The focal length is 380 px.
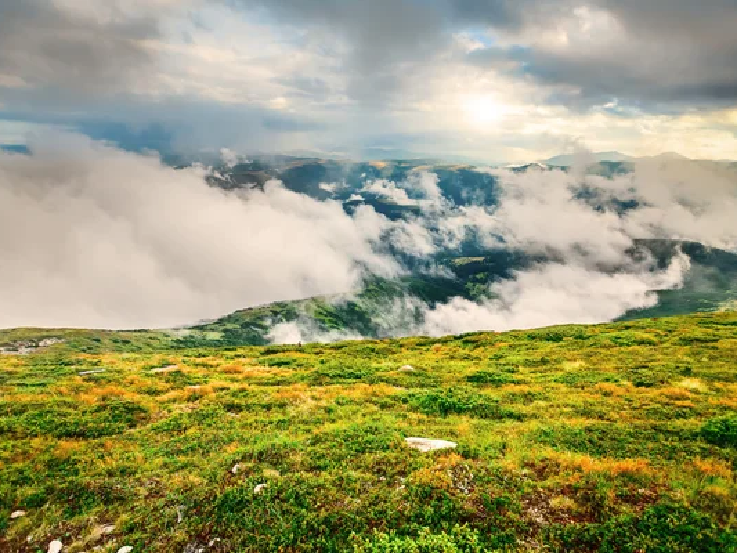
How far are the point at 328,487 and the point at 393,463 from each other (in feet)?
7.59

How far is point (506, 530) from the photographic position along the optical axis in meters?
9.09

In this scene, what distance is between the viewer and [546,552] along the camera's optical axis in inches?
331

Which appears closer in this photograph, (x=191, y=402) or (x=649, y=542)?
(x=649, y=542)

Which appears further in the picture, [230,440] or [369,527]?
[230,440]

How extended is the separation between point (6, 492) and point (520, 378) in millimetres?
24291

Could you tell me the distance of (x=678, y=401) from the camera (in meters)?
17.2

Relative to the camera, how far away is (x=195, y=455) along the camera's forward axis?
571 inches

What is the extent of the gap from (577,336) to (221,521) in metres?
37.3

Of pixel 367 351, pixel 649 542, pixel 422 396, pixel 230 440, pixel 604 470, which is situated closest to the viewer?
pixel 649 542

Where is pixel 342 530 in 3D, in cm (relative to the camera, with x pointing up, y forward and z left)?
(-635, 951, 63)

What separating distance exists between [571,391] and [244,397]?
18.6 metres

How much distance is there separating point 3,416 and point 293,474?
16.1 m

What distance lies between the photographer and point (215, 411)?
19.9 m

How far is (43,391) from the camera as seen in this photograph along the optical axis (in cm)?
2280

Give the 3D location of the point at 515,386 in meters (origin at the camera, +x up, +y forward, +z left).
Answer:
(-6.66, 22.43, -8.84)

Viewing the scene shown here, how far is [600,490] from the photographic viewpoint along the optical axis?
10.1 metres

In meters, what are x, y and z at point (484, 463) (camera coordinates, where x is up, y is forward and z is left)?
(-5.99, 11.93, -3.72)

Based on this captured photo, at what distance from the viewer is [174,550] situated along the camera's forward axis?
9472mm

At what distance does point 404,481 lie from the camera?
11208 millimetres

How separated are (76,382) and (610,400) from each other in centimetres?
3181

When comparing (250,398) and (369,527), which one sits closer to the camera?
(369,527)

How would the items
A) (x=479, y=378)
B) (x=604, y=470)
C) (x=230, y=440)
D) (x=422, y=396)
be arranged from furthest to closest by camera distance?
(x=479, y=378) > (x=422, y=396) > (x=230, y=440) > (x=604, y=470)
